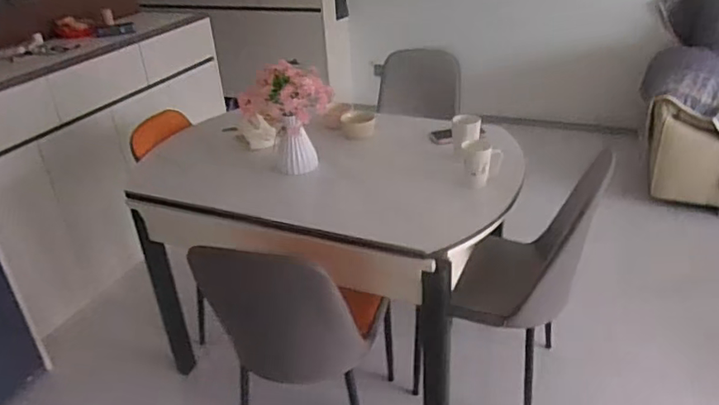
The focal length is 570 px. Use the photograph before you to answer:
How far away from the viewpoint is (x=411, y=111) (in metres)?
2.571

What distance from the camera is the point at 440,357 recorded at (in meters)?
1.462

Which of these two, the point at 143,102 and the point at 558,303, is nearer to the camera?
the point at 558,303

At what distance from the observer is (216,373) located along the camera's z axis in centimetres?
221.5

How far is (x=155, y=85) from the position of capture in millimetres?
2592

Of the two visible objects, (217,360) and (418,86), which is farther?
(418,86)

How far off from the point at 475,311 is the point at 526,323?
0.460 feet

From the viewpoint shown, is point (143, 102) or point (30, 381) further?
point (143, 102)

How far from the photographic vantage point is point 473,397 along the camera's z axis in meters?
2.355

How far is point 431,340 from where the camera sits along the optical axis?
57.16 inches

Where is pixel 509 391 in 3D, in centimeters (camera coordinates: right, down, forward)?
(60.2, 75.7, 230.4)

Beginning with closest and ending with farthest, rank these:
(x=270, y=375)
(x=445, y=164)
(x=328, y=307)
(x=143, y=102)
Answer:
(x=328, y=307), (x=270, y=375), (x=445, y=164), (x=143, y=102)

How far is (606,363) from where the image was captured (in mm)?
1913

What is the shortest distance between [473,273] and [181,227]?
0.888m

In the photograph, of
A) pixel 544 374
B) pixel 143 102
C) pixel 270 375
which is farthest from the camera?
pixel 143 102

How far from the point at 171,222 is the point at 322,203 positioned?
0.471 m

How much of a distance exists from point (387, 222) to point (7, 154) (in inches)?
51.05

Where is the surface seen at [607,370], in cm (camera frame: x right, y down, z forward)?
(82.2, 55.8, 190.7)

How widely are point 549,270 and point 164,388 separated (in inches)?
60.52

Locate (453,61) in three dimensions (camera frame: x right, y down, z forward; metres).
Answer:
(0.417, -0.626, 2.552)

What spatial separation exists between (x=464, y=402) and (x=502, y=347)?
275 mm

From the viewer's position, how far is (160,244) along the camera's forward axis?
178.7 centimetres

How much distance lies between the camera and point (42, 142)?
2.086 m
